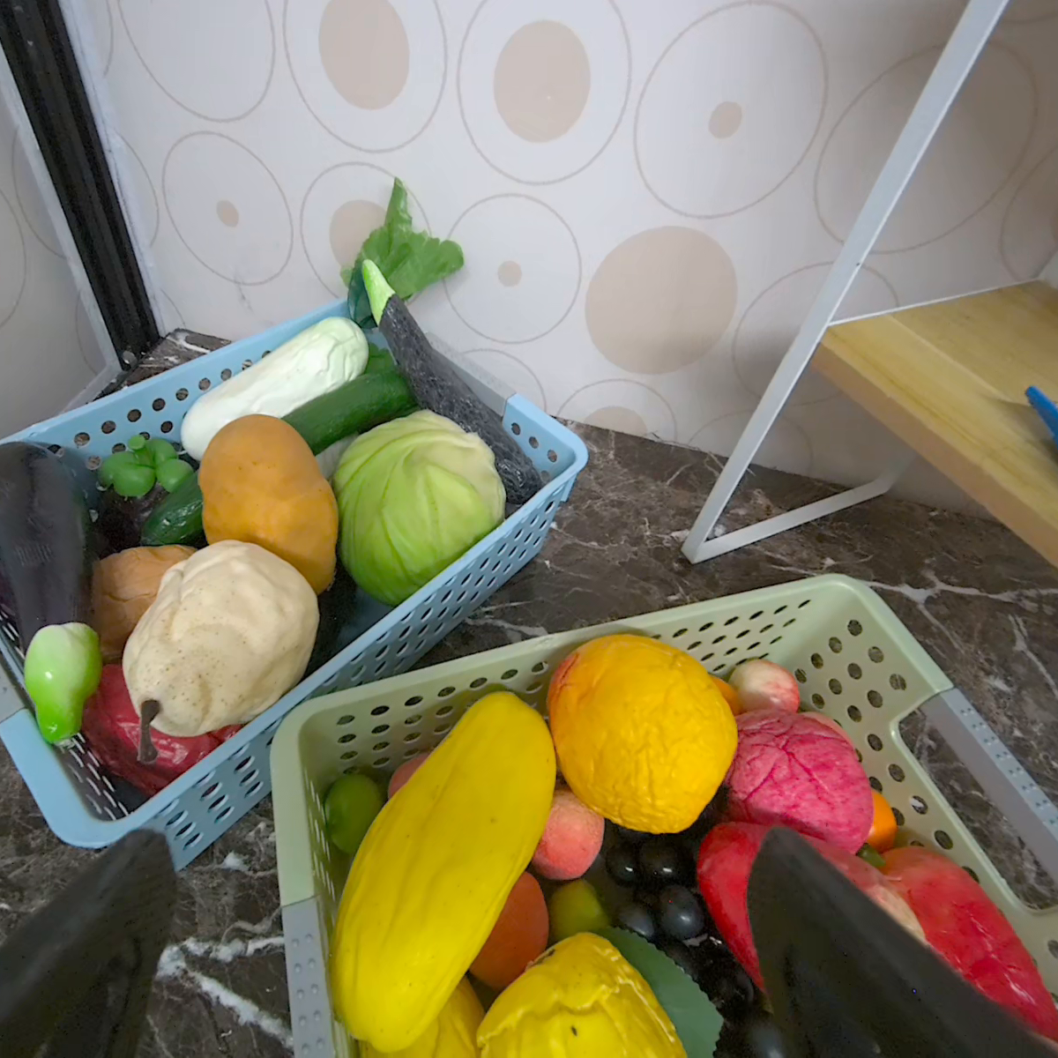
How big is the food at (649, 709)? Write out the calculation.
Physical size ≈ 6.8 cm
Edges: (586, 804), (687, 653)
Size in the image = sqrt((687 - 586)^2 + (804 - 653)^2) = 182 px
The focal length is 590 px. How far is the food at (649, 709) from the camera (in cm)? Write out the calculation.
Distance = focal length * physical size / size in the image = 590 * 6.8 / 182 = 22.0 cm
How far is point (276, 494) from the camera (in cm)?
27.1
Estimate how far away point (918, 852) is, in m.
0.263
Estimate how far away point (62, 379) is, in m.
0.492
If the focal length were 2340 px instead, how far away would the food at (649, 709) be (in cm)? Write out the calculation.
Distance = focal length * physical size / size in the image = 2340 * 6.8 / 182 = 87.4 cm
